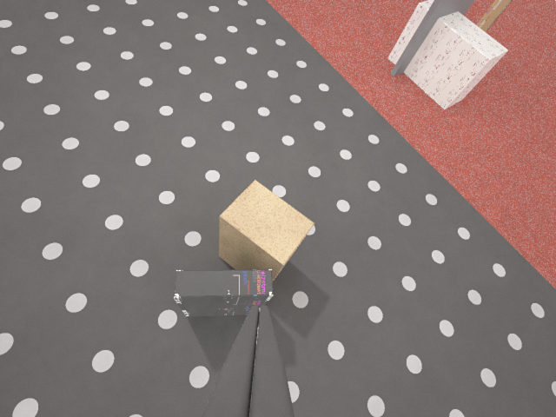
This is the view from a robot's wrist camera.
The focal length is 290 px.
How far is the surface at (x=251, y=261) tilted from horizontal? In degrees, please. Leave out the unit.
90
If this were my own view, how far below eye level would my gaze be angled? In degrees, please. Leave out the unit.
61
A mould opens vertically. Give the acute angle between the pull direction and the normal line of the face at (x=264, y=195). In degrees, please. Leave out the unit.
0
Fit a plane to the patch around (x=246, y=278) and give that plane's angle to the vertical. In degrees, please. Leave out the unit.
90
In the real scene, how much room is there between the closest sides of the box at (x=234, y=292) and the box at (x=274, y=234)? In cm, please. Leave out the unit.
0.7
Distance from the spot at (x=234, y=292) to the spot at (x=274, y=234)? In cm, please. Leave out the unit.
4.6
